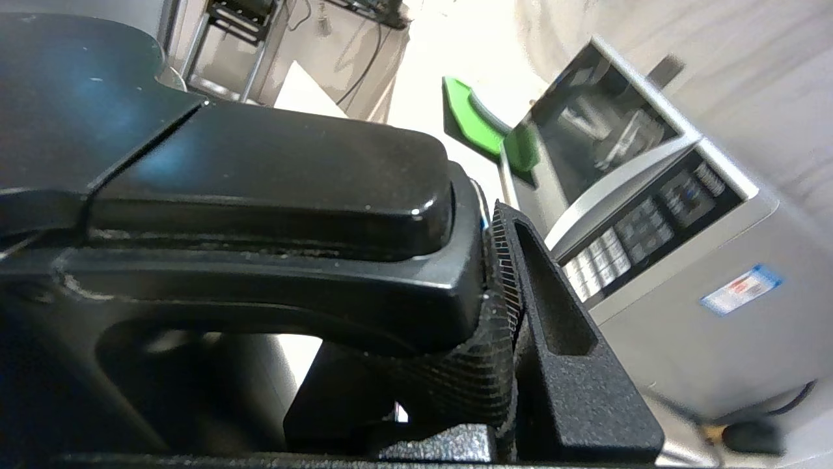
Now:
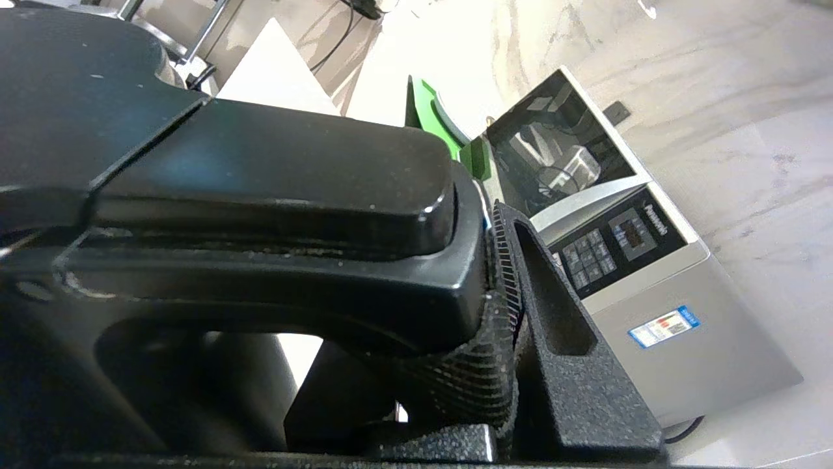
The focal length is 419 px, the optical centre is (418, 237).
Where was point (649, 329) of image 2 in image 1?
[725, 295]
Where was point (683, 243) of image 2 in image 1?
[741, 201]
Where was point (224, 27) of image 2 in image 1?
[268, 68]
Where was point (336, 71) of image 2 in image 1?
[373, 88]
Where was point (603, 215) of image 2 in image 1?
[653, 183]
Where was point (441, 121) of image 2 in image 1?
[480, 114]
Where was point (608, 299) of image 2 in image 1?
[670, 270]
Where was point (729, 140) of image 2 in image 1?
[806, 72]
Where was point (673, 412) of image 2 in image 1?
[774, 381]
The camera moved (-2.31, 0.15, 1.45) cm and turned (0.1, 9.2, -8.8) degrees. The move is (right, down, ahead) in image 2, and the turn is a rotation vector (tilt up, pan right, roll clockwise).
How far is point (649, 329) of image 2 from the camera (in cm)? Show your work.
In image 1: (725, 295)
Lens distortion: small
Corrected for the turn = (725, 295) rotated by (-0.1, -9.2, 8.8) degrees = (621, 327)
Parallax in x = 621 - 649 = -28 px
Pixels from centre = 621 - 418 = 203 px
Depth = (focal length * move right - pixels from centre * move ahead) / parallax = (419 * (-2.31) - 203 * 1.45) / (-28) = (-967.89 - 294.35) / (-28) = -1262.24 / (-28) = 45.1 cm
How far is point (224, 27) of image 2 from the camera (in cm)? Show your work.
In image 1: (268, 68)
Lens distortion: small
Corrected for the turn = (268, 68) rotated by (-0.1, -9.2, 8.8) degrees = (218, 29)
Parallax in x = 218 - 224 = -6 px, too small to triangulate
Depth by eye ≈ 117.6 cm
